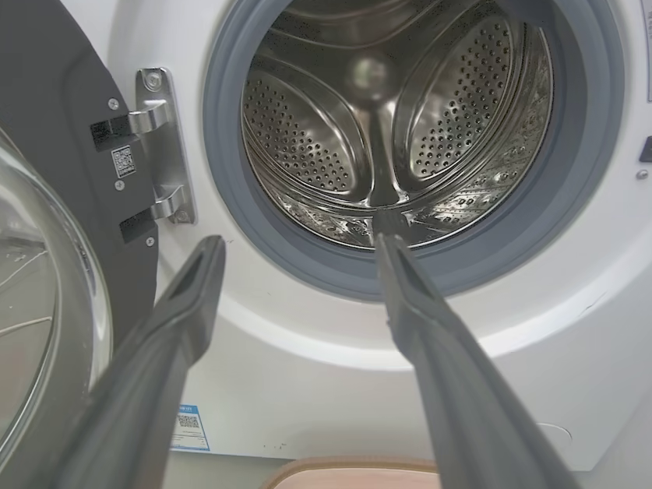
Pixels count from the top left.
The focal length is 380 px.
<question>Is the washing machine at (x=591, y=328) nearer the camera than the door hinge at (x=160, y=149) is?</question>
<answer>no</answer>
